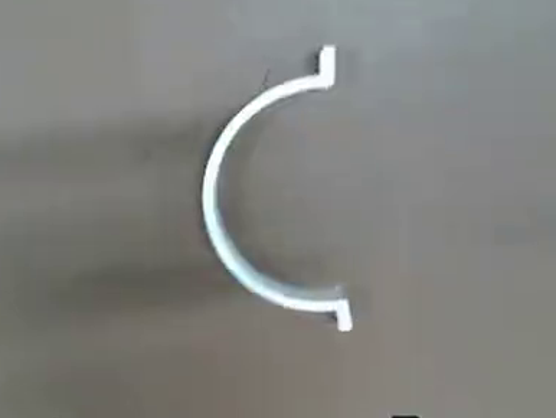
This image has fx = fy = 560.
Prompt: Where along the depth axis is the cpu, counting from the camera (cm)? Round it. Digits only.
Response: Not visible

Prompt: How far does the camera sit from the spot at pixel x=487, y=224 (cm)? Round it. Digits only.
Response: 40

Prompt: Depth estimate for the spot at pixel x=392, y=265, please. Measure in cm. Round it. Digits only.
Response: 40

